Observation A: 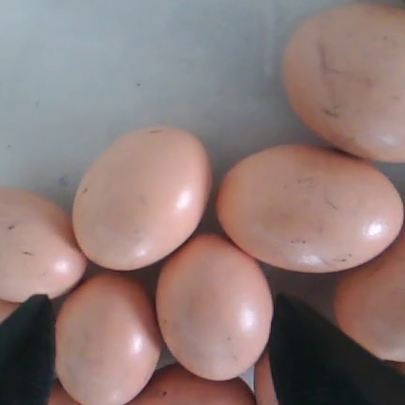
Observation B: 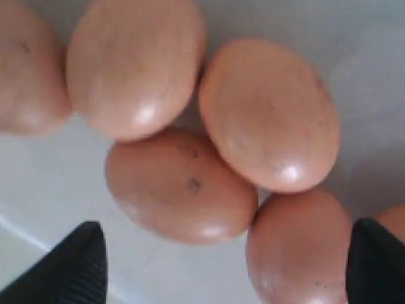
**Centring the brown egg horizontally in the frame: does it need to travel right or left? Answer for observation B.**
left

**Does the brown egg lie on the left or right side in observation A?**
right

